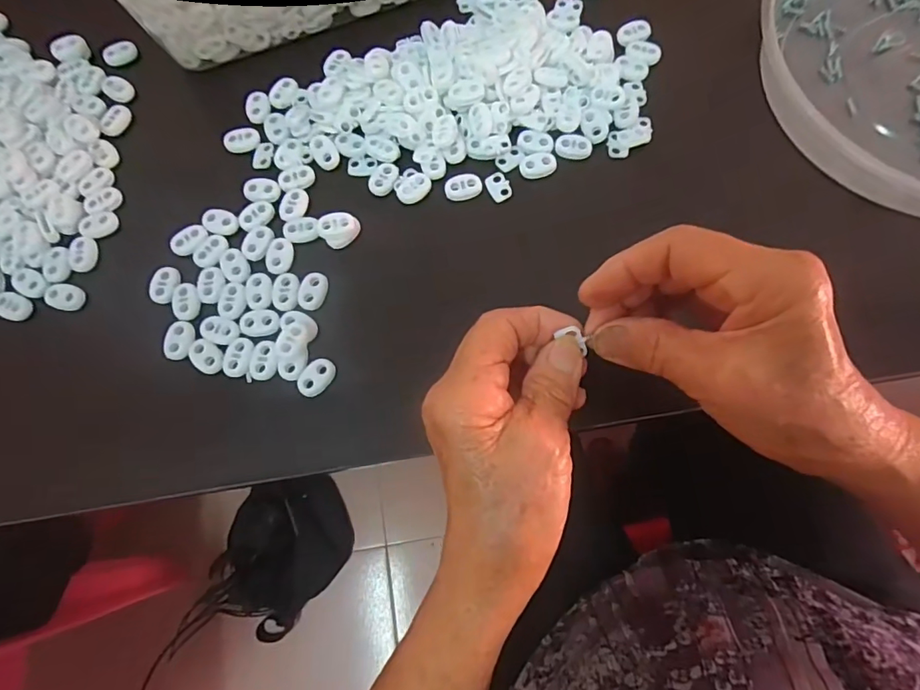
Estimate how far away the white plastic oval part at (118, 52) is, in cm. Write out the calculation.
Edge pixels: (101, 54), (138, 54)
Real size ≈ 2.6 cm
Size in pixels = 138 - 101 = 37 px
Focal length ≈ 500 px
Depth = focal length · real size / size in pixels = 500 · 2.6 / 37 = 35.1 cm
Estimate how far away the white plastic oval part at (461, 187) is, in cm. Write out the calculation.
Edge pixels: (444, 187), (483, 187)
Real size ≈ 2.4 cm
Size in pixels = 483 - 444 = 39 px
Depth = focal length · real size / size in pixels = 500 · 2.4 / 39 = 30.8 cm
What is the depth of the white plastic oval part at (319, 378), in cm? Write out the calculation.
Edge pixels: (331, 361), (301, 394)
Real size ≈ 2.5 cm
Size in pixels = √((331 - 301)² + (394 - 361)²) = 45 px
Depth = focal length · real size / size in pixels = 500 · 2.5 / 45 = 27.8 cm
